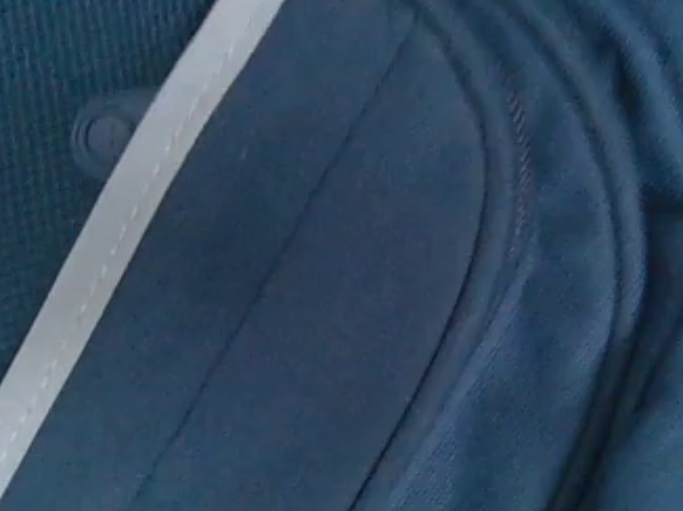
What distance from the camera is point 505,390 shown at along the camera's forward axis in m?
0.141

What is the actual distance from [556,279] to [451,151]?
0.101ft

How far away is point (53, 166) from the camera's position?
13.5 centimetres

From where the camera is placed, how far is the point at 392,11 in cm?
12.7

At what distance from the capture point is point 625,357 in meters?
0.140

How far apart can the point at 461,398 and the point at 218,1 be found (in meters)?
0.075

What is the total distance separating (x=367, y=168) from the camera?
0.129 m

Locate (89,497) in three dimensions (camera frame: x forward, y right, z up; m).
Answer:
(0.139, -0.043, -0.041)

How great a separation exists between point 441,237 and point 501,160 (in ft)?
0.050

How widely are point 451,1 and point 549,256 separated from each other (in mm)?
45

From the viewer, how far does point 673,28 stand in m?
0.138

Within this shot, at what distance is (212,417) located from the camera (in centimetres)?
13.5

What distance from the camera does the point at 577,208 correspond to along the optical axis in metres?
0.140

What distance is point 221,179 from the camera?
5.14 inches

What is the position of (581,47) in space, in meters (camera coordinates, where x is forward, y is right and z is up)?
(0.137, 0.039, 0.034)

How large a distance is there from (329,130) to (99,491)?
7.2cm

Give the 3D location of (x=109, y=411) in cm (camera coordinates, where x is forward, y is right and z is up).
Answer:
(13.7, -3.9, -2.6)
